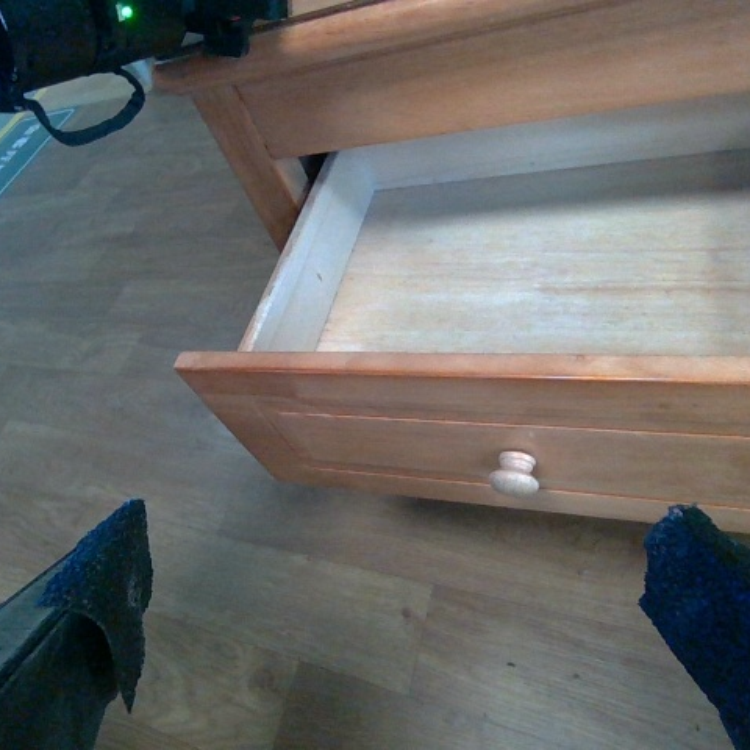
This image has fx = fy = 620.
left/right distance from the fingertips to the drawer at x=511, y=377
(Unit: mm) Answer: Measured left/right from the fingertips, the drawer at x=511, y=377 sits 66 millimetres right.
How far ahead of your fingertips is the drawer at x=511, y=377, counting only the way the gripper faces in mm? Answer: The forward offset of the drawer at x=511, y=377 from the gripper's fingertips along the tool axis is 161 millimetres.
